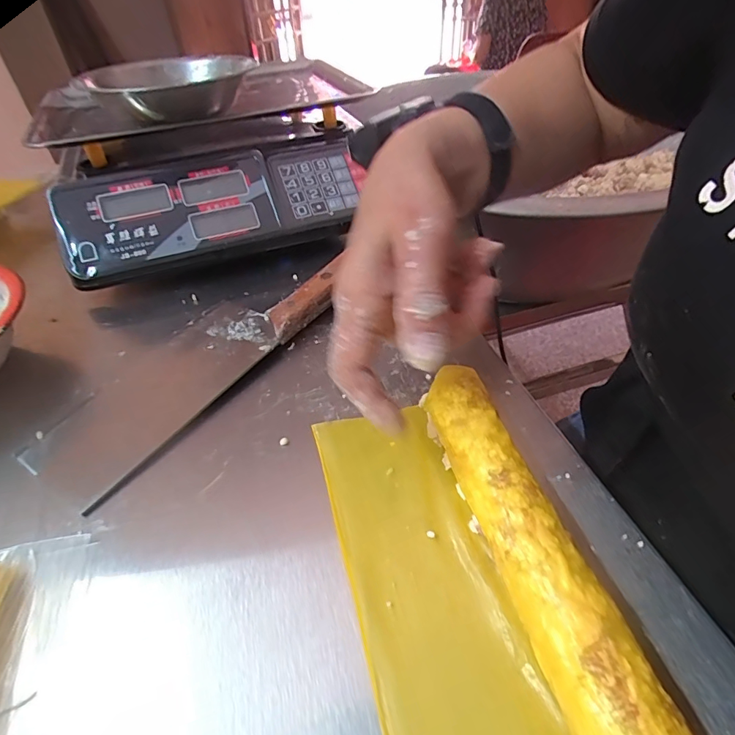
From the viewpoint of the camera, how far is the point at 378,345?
218 millimetres

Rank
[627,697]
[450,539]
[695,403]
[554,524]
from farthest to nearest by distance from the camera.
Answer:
[450,539]
[554,524]
[695,403]
[627,697]

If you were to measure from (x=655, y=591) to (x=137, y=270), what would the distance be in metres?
0.437

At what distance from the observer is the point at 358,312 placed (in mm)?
211

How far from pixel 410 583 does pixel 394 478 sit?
0.193 ft

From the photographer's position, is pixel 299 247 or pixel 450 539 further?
pixel 299 247

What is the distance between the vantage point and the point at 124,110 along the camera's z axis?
40.8 centimetres

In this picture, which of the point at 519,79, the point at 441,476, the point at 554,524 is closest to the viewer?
the point at 554,524

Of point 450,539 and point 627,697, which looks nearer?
point 627,697

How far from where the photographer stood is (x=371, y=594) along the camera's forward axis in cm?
21.5

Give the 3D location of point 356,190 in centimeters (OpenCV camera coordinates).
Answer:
(-1.2, -18.3, 46.3)

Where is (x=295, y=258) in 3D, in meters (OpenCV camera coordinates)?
(-0.073, -0.110, 0.451)

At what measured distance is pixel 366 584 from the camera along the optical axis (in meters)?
0.218

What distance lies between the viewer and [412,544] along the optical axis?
0.231 meters

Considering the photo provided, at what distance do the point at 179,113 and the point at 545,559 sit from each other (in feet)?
1.488

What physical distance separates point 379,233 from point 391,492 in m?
0.141

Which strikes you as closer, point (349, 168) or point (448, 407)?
point (448, 407)

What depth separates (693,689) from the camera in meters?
0.188

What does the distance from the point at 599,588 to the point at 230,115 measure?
19.44 inches

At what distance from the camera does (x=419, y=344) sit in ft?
0.663

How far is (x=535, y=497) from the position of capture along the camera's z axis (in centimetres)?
21.7

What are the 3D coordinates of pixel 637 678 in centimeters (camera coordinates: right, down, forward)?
(10.0, 11.5, 16.5)

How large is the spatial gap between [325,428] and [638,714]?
0.190 m
